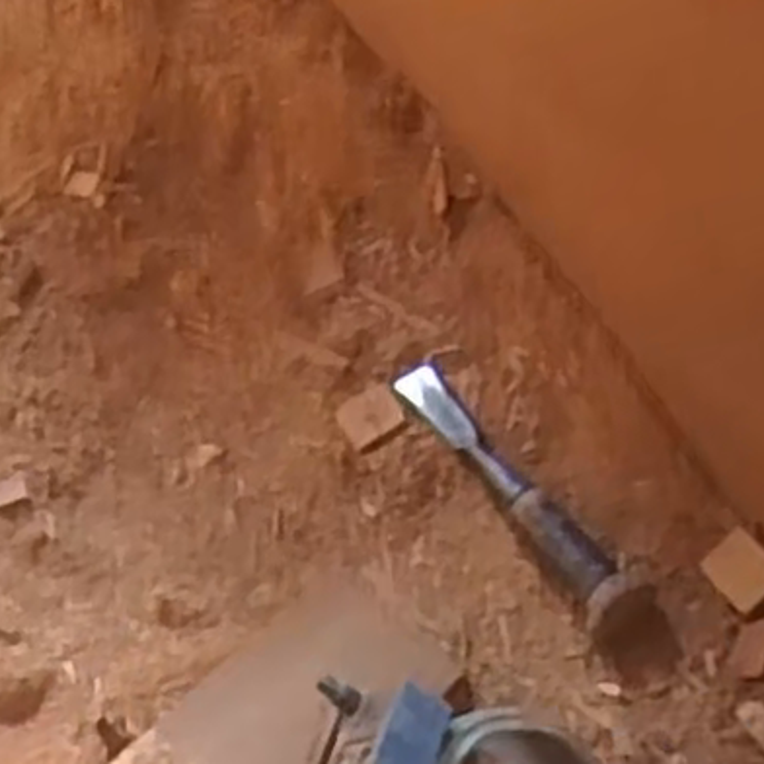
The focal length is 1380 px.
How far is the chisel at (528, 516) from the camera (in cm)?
90.8
